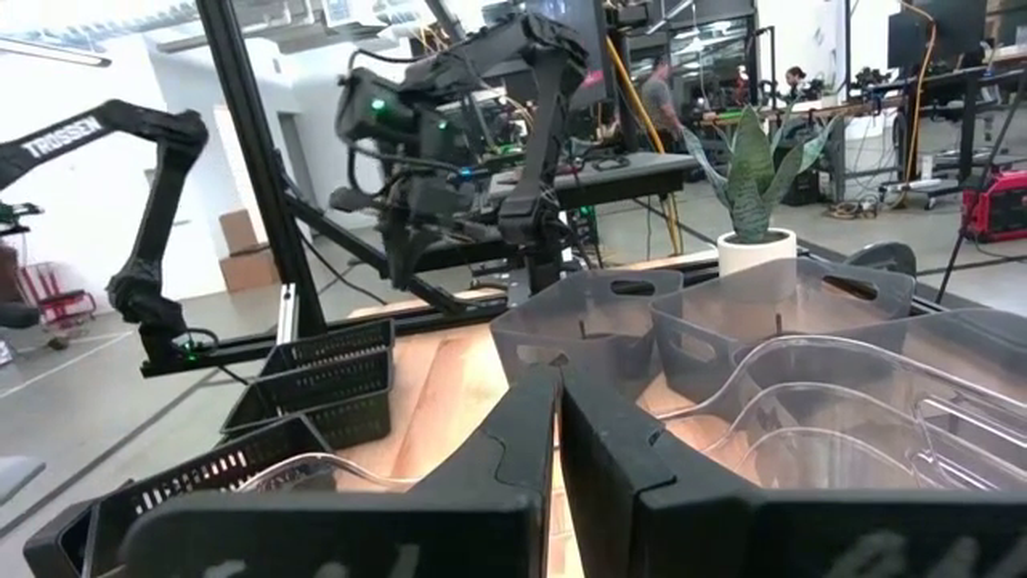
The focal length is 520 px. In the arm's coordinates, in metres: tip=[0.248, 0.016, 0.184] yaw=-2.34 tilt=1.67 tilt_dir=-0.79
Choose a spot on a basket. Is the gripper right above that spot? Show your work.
Basket: pixel (233, 463)
Going straight down, the gripper lands: below the image
Gap right in the image ≈ -0.275 m
Gap up in the image ≈ 0.282 m
Image right, in the arm's axes = (cos(yaw), sin(yaw)) = (cos(-2.34), sin(-2.34)) = (-0.696, -0.718)
Image up, in the arm's axes = (-sin(yaw), cos(yaw)) = (0.718, -0.696)
Move = gap right * image right + gap up * image up = -0.275 * (-0.696, -0.718) + 0.282 * (0.718, -0.696) = (0.394, 0.001) m
New position = tip + move = (0.248, 0.016) + (0.394, 0.001) = (0.642, 0.017) m
Length of the move = sqrt(0.394^2 + 0.001^2) = 0.394 m
Lined up (within 0.02 m)? 0.394 >= 0.02, so no
